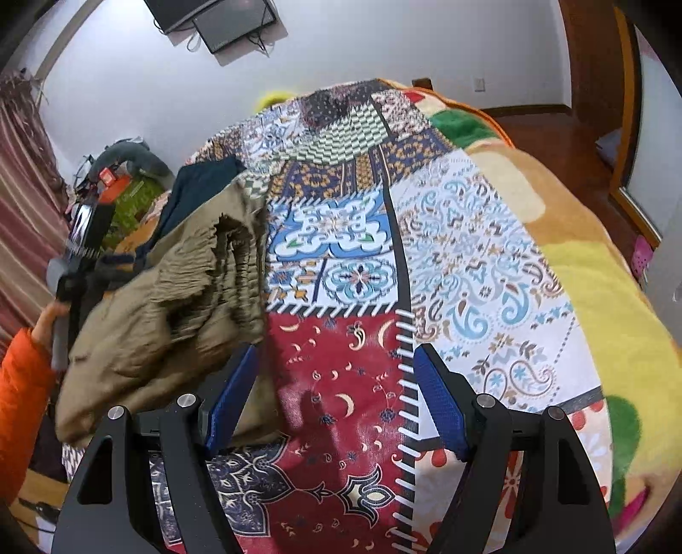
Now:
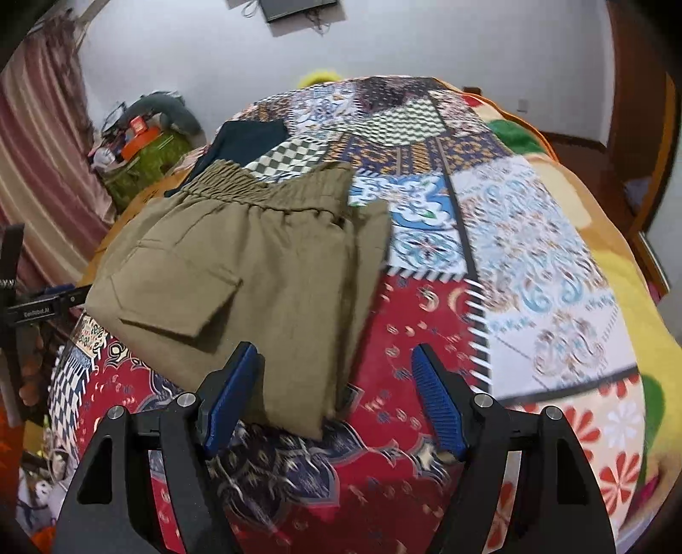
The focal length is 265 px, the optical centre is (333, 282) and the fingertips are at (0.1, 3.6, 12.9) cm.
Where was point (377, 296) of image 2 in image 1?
[306, 341]
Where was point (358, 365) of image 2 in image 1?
[285, 413]
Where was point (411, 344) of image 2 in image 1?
[336, 388]
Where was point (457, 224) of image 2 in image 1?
[393, 245]
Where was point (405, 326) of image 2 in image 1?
[331, 370]
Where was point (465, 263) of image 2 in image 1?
[397, 290]
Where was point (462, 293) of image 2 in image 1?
[391, 326]
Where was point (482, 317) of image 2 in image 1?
[411, 351]
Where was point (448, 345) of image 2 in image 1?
[375, 386]
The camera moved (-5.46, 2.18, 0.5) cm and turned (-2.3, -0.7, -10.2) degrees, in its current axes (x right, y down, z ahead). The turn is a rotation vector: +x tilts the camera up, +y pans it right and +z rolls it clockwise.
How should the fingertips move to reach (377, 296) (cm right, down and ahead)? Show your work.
Match in image 1: (306, 341)
Lens distortion: small
Corrected for the turn = (306, 341) rotated by (2.3, 0.7, 10.2) degrees = (300, 325)
Disparity in x = 300 - 377 = -77 px
Pixels from centre = 300 - 333 = -33 px
Depth = (focal length * move right - pixels from centre * move ahead) / disparity = (265 * (-5.46) - (-33) * 0.5) / (-77) = (-1446.9 - (-16.5)) / (-77) = -1430.4 / (-77) = 18.6 cm
Right of the camera = (x - centre x) * depth / focal length = (377 - 333) * 18.6 / 265 = 3.1 cm
Down from the camera = (y - centre y) * depth / focal length = (296 - 282) * 18.6 / 265 = 1.0 cm
Offset = (right, down, depth) - fingertips = (3.1, 1.0, 18.6) - (0.1, 3.6, 12.9) = (3.0, -2.6, 5.7) cm
Between the fingers? no
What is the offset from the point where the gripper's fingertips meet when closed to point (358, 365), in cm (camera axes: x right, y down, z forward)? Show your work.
Match in image 1: (285, 413)
Lens distortion: too large to triangulate
Depth ≈ 14.4 cm
Right of the camera ≈ 1.4 cm
Down from the camera ≈ 4.7 cm
Offset = (right, down, depth) - fingertips = (1.4, 4.7, 14.4) - (0.1, 3.6, 12.9) = (1.3, 1.1, 1.5) cm
Between the fingers? maybe
